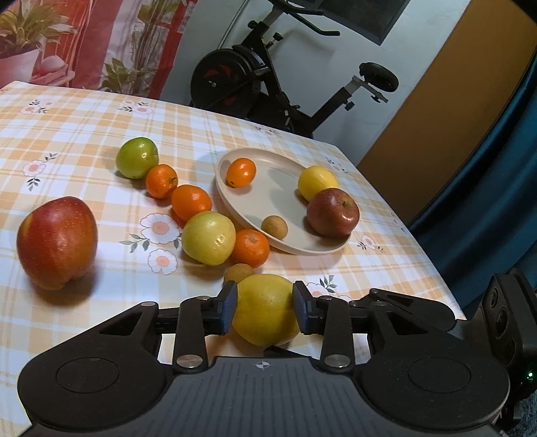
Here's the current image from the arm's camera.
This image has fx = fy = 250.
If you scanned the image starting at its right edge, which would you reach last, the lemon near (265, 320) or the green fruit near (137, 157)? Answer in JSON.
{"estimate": "the green fruit"}
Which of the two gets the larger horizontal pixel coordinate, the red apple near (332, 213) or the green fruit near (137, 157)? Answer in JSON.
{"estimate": "the red apple"}
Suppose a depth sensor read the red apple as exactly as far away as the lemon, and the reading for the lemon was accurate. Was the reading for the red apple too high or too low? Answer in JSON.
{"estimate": "too low"}
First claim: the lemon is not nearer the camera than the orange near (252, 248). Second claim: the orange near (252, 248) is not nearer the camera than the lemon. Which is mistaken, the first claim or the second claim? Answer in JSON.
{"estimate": "the first claim"}
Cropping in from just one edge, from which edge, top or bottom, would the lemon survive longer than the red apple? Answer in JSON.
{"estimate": "top"}
